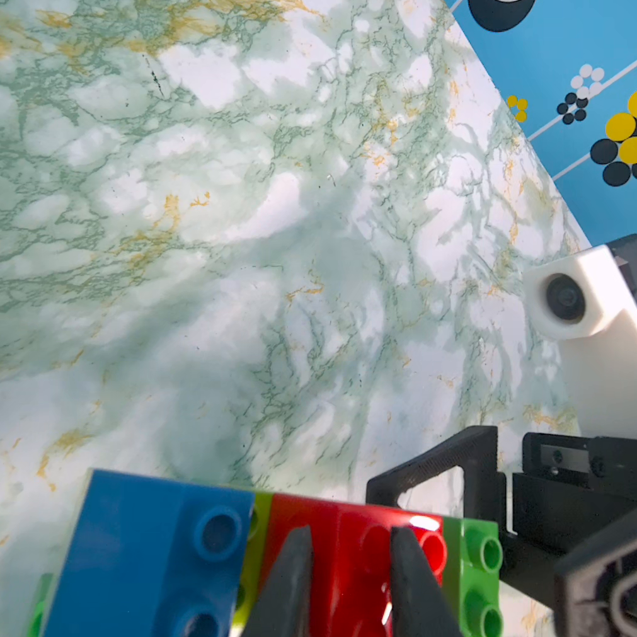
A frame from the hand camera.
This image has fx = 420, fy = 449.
Which way would a fan aimed from the red brick seen at (354, 574) at the blue brick seen at (142, 566) push the air, left or right as seen by the camera? Answer: left
To reach the red brick seen at (354, 574) starting at the blue brick seen at (142, 566), which would be the wrong way to move in the image, right or left? Answer: left
